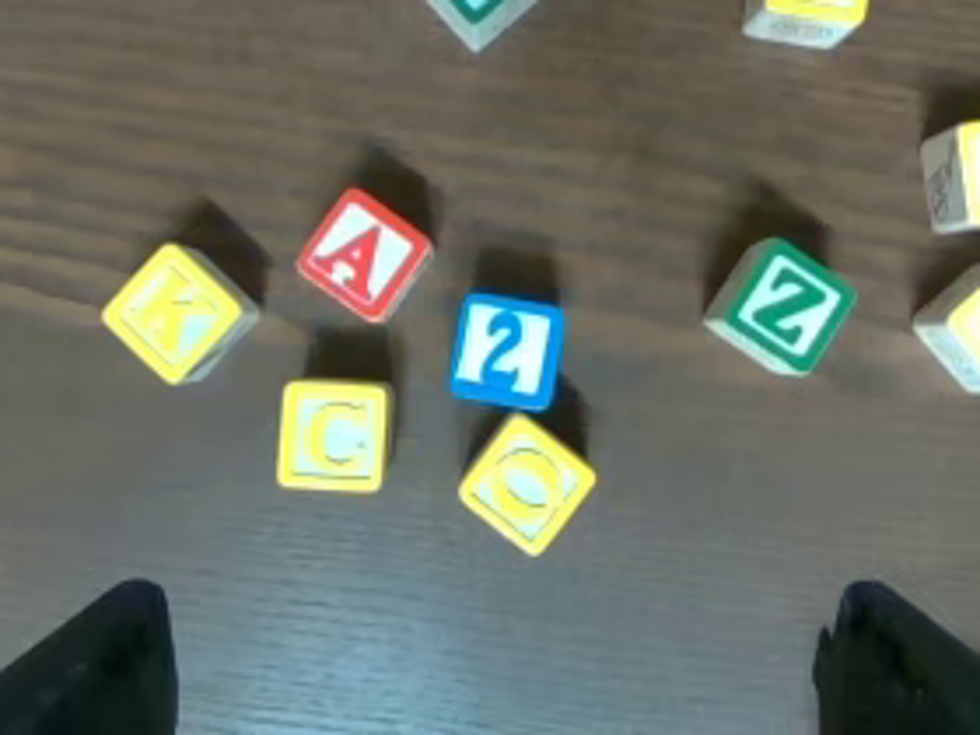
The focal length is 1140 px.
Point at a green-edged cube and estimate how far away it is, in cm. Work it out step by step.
Location: (778, 313)
Endpoints: (733, 275), (832, 341)
Span in pixels = √((832 − 733)² + (341 − 275)²) = 119 px
True span ≈ 3.4 cm
Distance = focal length × true span / span in pixels = 1140 × 3.4 / 119 = 32.6 cm
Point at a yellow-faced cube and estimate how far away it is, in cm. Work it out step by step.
Location: (530, 477)
Endpoints: (483, 450), (568, 516)
Span in pixels = √((568 − 483)² + (516 − 450)²) = 108 px
True span ≈ 3.1 cm
Distance = focal length × true span / span in pixels = 1140 × 3.1 / 108 = 32.7 cm
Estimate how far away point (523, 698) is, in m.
0.348
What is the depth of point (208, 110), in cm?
36.3
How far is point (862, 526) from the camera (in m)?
0.352
